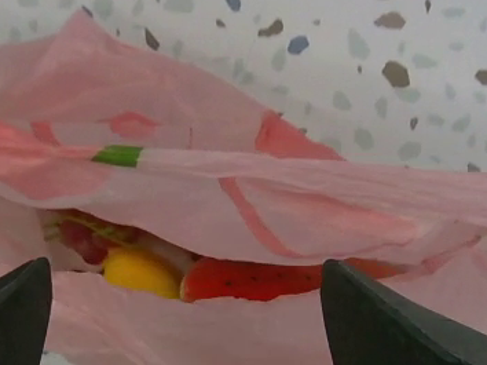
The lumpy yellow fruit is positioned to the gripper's left.
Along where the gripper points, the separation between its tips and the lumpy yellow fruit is 10.3 cm.
